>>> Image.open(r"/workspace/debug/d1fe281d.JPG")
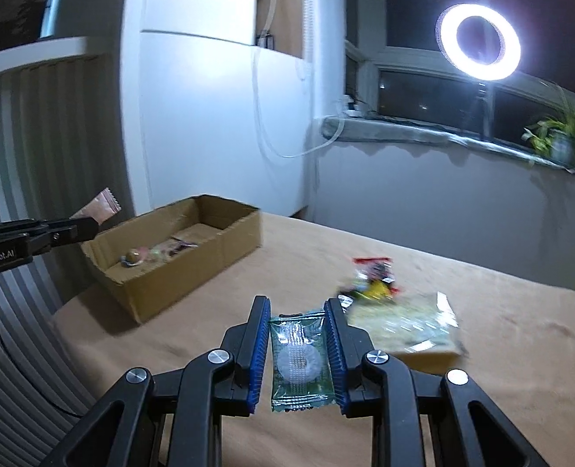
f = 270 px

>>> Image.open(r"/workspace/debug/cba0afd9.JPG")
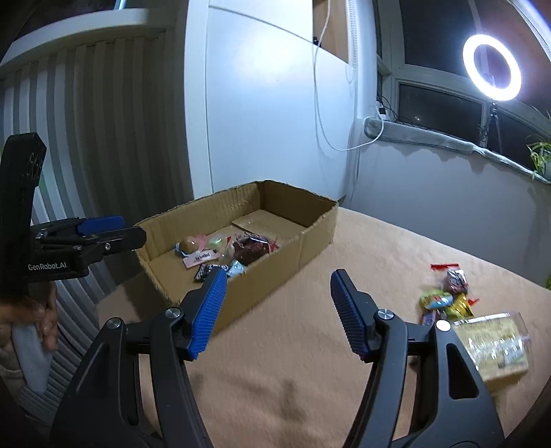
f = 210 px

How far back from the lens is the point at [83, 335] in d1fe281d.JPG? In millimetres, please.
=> 244 mm.
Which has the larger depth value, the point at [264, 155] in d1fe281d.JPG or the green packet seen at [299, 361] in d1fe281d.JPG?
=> The point at [264, 155] in d1fe281d.JPG.
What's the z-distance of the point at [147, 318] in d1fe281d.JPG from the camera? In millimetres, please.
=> 283 mm.
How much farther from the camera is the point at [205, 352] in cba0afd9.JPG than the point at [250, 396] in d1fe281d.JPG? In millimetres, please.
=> 92 mm.
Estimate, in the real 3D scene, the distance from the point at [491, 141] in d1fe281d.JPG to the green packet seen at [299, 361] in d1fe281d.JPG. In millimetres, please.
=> 921 mm.
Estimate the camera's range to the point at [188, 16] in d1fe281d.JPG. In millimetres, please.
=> 367 mm.
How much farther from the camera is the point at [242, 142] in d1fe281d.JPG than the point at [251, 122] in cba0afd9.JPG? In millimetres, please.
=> 266 mm.
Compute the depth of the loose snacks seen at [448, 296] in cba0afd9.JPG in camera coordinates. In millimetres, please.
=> 178 mm.
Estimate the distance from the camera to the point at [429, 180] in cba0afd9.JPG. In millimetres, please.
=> 599 mm.
